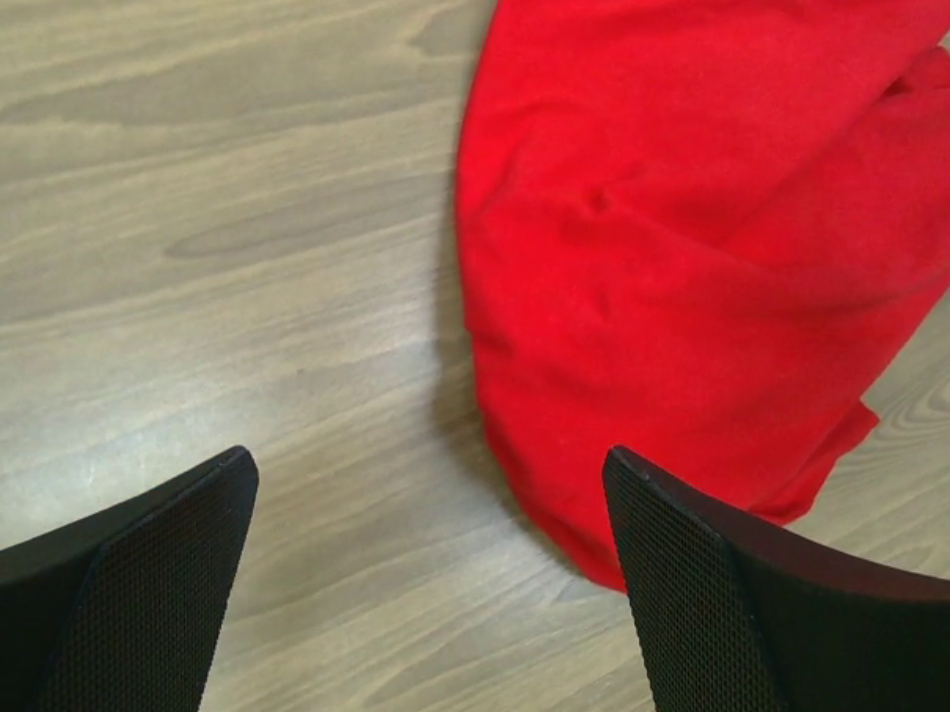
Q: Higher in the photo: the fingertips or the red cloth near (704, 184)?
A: The red cloth near (704, 184).
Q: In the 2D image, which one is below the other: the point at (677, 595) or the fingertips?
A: The point at (677, 595).
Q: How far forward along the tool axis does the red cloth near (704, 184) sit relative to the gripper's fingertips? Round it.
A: Roughly 20 cm.
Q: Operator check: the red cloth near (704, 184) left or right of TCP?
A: Right.
